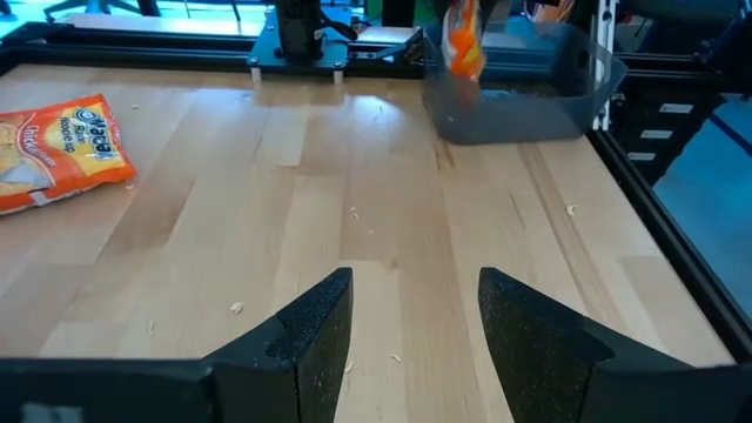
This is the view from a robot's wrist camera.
* **the red-and-yellow Maruchan packet at column 64, row 156 offset from gripper (L/R):** left by 11.4 inches
* **tool tip to the red-and-yellow Maruchan packet at column 64, row 156 along axis:** 9.2 inches
